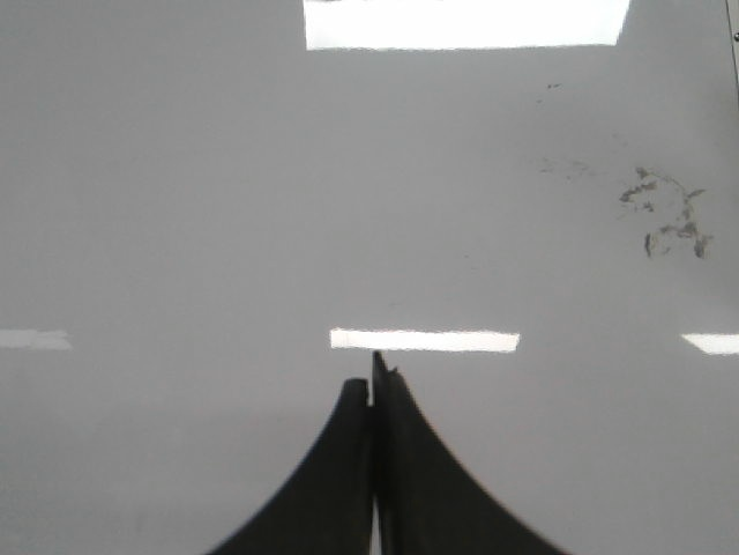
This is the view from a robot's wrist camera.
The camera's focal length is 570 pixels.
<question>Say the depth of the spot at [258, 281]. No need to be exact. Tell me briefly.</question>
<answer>Maybe 14 inches.</answer>
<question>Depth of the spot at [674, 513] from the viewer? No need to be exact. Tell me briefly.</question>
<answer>Roughly 13 inches.</answer>
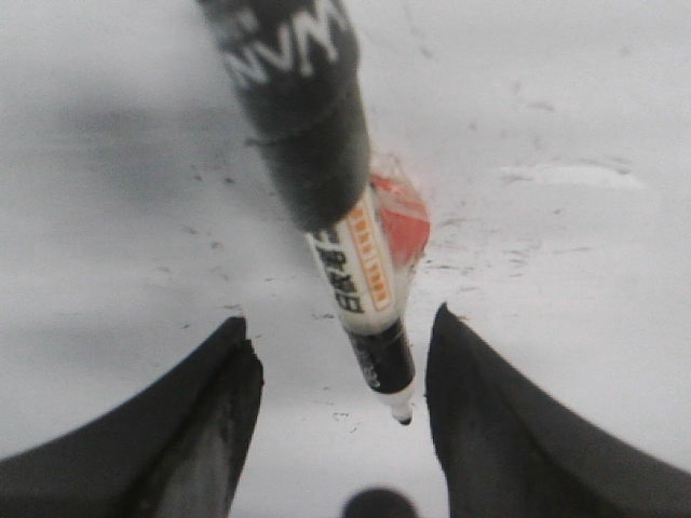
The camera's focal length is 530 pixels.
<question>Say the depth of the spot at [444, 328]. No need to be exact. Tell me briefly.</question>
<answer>Maybe 5 inches.</answer>
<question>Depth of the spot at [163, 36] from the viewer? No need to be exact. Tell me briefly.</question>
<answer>Roughly 4 inches.</answer>
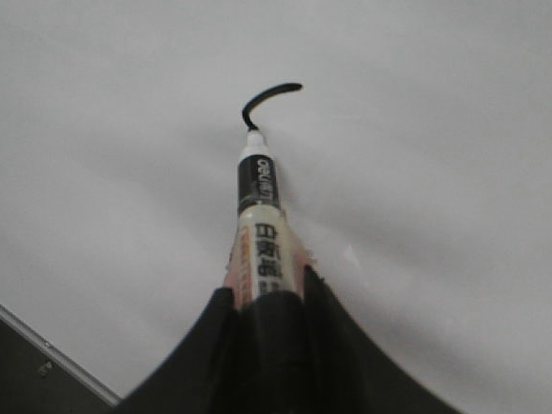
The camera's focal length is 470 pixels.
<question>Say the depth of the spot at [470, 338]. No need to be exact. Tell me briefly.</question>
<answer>Maybe 7 inches.</answer>
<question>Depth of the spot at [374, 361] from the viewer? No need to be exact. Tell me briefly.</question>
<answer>Roughly 3 inches.</answer>
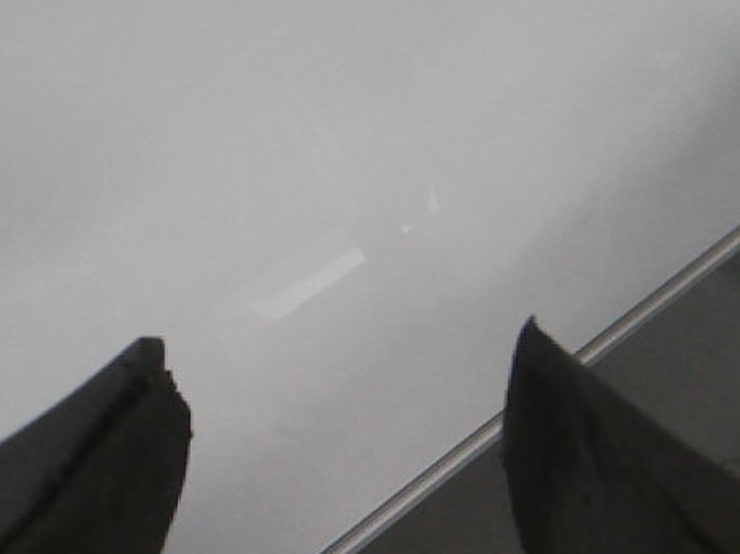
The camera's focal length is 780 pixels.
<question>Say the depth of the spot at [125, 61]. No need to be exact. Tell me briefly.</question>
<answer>Maybe 12 inches.</answer>
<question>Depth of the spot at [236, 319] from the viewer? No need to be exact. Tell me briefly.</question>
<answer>Roughly 15 inches.</answer>
